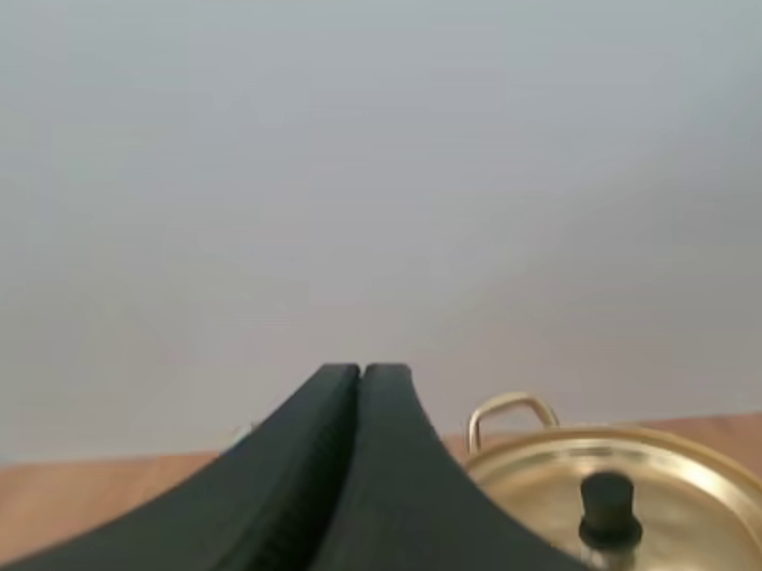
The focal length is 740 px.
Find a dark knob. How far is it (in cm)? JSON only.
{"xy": [608, 492], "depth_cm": 31.0}
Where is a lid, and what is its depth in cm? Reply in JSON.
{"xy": [708, 562], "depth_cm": 30.5}
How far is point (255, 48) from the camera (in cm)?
44.6
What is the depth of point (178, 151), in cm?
46.6
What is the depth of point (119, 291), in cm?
49.6
